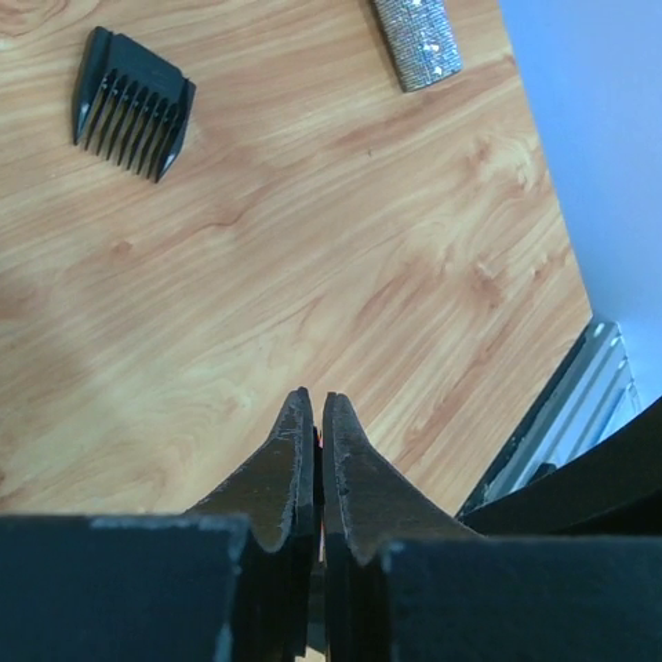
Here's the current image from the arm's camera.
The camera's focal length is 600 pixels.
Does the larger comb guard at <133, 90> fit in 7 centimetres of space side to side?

Yes

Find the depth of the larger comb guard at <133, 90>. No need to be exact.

25 centimetres

